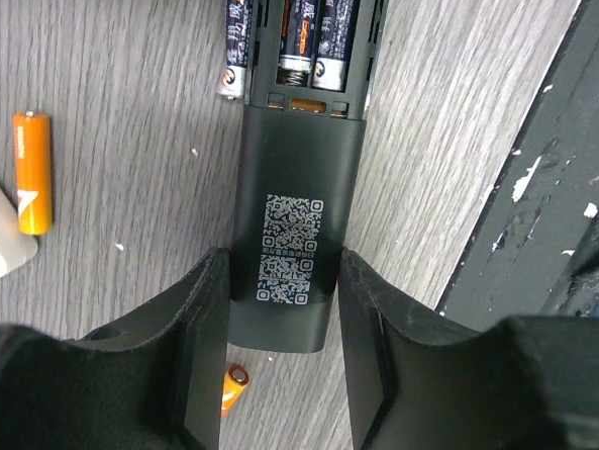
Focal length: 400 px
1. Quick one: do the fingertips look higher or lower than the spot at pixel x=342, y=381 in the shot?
higher
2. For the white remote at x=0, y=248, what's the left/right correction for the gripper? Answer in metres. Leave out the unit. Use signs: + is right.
-0.098
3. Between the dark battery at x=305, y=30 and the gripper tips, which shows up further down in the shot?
the gripper tips
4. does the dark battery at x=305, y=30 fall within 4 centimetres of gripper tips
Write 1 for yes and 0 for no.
0
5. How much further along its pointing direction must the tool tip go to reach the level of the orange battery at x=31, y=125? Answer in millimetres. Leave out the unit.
26
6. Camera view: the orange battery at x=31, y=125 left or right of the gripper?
left
